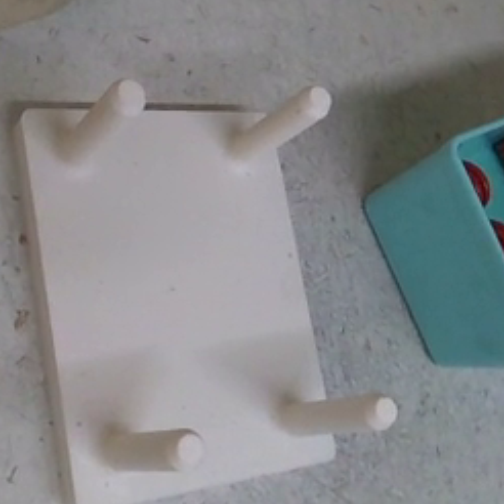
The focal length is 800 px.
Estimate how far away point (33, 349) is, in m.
0.314
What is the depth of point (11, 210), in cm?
32.2
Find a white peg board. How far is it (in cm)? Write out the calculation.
Pixel: (164, 300)
Opposite edges: (157, 108), (236, 483)
Size in pixels = sqrt((236 - 157)^2 + (483 - 108)^2) = 383 px
Physical size ≈ 16.0 cm
Distance = focal length * physical size / size in pixels = 800 * 16.0 / 383 = 33.4 cm
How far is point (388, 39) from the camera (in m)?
0.438
